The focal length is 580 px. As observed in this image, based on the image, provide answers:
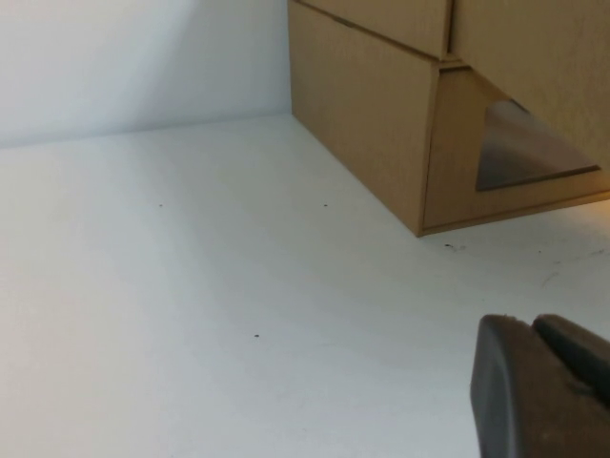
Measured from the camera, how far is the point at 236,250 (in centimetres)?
43.4

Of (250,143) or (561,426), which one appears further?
(250,143)

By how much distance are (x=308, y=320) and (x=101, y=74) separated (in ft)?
1.31

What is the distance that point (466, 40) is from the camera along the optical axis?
14.27 inches

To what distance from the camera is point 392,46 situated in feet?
1.42

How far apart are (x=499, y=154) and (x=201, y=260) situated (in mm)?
276

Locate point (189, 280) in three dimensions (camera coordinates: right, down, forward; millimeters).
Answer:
(-76, 30, 401)

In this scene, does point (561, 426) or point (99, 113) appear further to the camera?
point (99, 113)

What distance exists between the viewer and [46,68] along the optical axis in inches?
23.36

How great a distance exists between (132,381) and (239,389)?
5.9cm

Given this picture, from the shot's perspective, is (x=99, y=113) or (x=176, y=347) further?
(x=99, y=113)

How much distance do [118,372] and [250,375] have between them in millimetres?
73

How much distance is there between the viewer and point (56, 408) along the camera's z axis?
0.30m

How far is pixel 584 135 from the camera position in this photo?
0.28m

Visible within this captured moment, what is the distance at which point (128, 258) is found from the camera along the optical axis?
0.43 m

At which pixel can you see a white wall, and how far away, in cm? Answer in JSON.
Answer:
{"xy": [123, 58], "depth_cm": 61.1}

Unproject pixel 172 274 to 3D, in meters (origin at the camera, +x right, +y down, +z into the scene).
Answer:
(-0.089, 0.027, 0.407)

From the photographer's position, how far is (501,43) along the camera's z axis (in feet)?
1.08
